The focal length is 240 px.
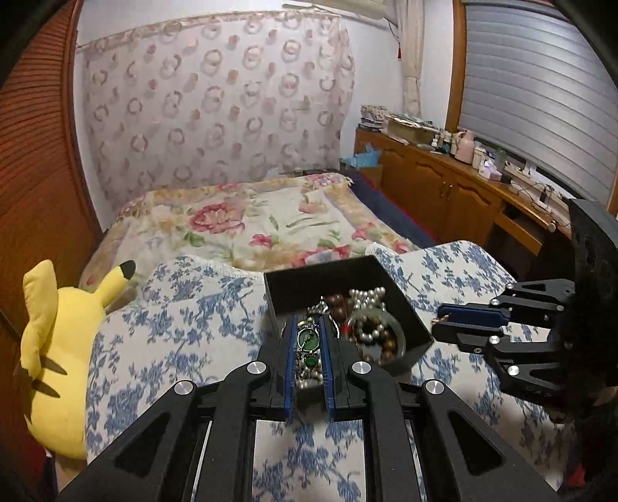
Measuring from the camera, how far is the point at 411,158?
1519mm

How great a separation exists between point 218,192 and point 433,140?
1.607 m

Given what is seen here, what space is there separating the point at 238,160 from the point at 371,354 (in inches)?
77.60

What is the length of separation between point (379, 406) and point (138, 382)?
252 mm

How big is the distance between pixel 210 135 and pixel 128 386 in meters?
1.921

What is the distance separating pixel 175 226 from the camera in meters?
0.918

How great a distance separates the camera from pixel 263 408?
66 mm

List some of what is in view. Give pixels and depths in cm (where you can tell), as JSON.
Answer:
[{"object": "floral blanket", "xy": [251, 224], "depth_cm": 96.5}, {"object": "yellow plush toy", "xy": [58, 348]}, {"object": "black open box", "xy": [410, 340], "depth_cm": 21.5}, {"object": "wooden cabinet", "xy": [444, 185], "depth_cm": 131.4}]

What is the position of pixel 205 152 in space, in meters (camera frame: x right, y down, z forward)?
(-0.841, -0.901, 1.659)

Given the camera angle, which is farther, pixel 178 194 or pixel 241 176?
pixel 241 176

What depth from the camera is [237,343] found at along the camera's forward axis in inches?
9.36

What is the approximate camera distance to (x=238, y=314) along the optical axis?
0.268m

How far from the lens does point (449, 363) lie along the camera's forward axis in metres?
0.221

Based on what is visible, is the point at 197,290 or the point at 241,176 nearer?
the point at 197,290

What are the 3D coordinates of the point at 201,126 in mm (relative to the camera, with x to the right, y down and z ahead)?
(-848, -1074, 1516)

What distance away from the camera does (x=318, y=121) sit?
1.824 m

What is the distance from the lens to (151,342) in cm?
22.3

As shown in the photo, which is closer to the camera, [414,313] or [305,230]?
[414,313]
